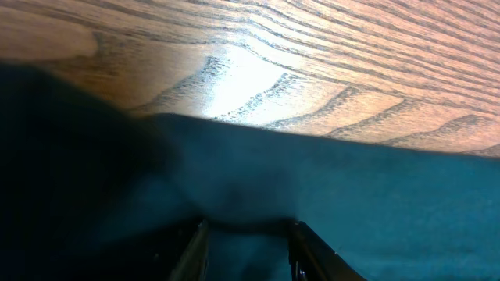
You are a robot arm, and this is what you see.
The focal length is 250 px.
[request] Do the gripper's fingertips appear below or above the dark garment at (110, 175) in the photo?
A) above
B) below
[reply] B
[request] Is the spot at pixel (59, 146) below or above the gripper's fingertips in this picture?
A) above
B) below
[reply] A
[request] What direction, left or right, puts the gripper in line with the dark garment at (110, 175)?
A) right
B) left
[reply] B
